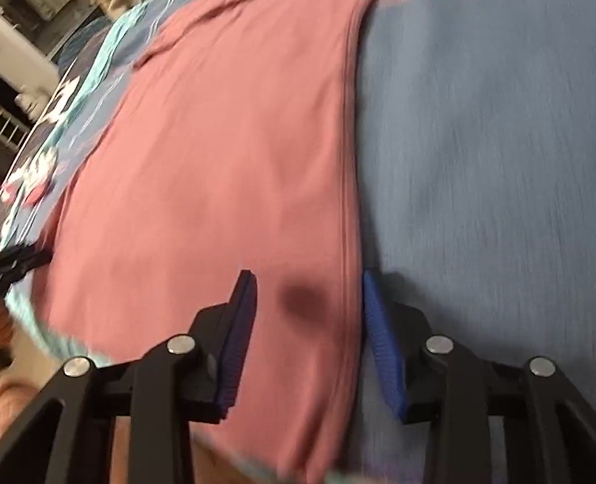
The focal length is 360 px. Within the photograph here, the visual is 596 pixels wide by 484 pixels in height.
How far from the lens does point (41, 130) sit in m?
0.856

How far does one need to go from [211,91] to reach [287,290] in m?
0.192

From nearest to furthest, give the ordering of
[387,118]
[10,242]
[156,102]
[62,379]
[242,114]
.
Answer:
[62,379] → [387,118] → [242,114] → [156,102] → [10,242]

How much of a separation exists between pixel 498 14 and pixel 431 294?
5.68 inches

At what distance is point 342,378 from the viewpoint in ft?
0.376

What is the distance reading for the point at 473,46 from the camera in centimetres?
13.3

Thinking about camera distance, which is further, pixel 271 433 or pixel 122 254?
pixel 122 254

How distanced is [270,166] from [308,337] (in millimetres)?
87

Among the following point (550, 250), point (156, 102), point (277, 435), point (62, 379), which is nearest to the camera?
point (62, 379)

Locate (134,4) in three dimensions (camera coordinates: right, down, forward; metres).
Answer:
(-0.792, -1.083, 1.257)

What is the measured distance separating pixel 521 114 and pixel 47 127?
45.59 inches

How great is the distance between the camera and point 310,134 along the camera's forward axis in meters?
0.166

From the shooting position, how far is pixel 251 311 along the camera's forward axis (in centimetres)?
11.1

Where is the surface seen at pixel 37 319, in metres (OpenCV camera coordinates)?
(-0.272, 0.093, 0.294)

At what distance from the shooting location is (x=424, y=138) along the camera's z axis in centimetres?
13.2

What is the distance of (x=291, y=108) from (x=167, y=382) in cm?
15.8

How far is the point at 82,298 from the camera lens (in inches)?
9.35

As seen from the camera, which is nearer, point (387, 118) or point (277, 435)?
point (277, 435)

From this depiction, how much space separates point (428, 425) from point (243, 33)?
325 millimetres

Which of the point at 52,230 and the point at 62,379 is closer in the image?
the point at 62,379

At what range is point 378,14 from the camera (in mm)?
185

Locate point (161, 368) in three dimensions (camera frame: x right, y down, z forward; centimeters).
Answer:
(-3.0, 2.9, 7.2)

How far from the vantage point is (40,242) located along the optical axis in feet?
1.147
